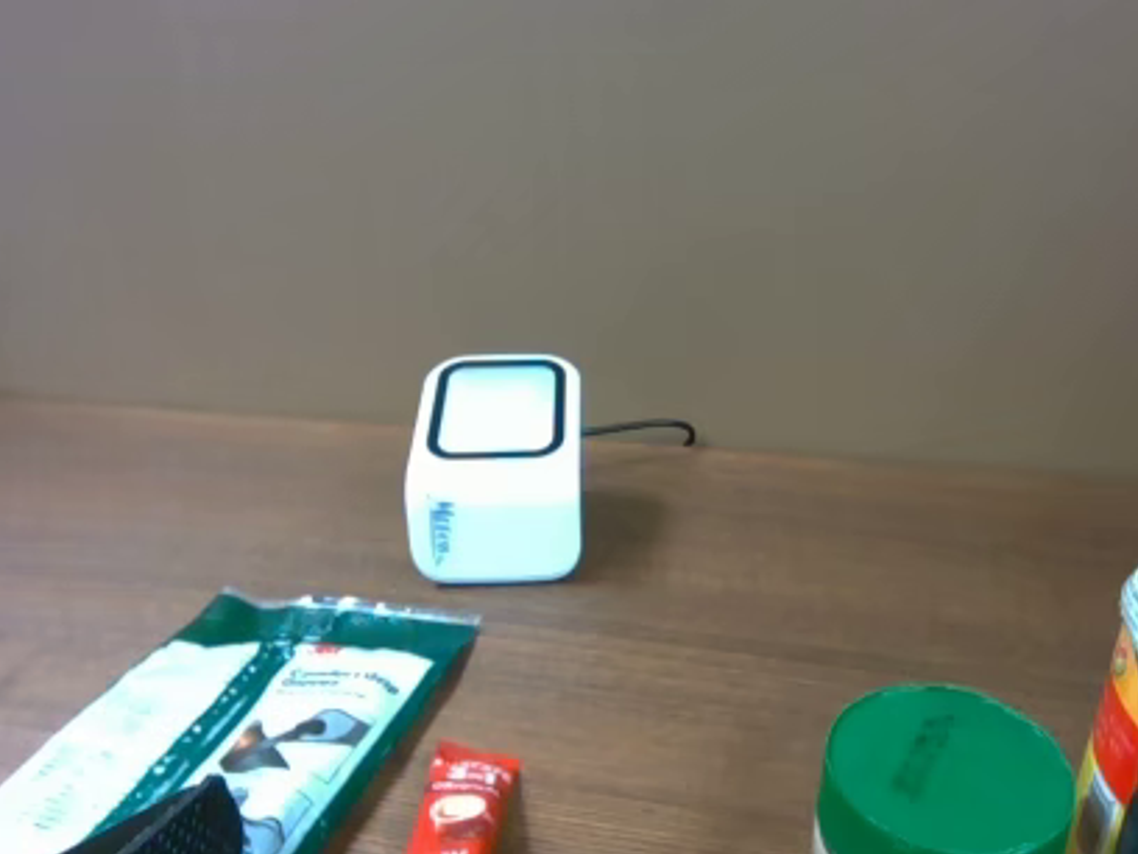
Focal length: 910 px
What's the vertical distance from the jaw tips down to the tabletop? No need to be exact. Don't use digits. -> eighteen centimetres
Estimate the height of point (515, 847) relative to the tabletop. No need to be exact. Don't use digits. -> zero centimetres
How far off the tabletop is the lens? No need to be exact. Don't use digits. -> twenty-six centimetres
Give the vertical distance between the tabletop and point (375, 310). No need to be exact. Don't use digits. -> eight centimetres
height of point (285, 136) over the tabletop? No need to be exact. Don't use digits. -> twenty centimetres
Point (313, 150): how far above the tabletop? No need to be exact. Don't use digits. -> nineteen centimetres
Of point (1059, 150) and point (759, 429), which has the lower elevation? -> point (759, 429)
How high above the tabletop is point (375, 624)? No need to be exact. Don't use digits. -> zero centimetres
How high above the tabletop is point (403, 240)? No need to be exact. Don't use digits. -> thirteen centimetres
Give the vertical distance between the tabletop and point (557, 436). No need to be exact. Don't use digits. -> seven centimetres
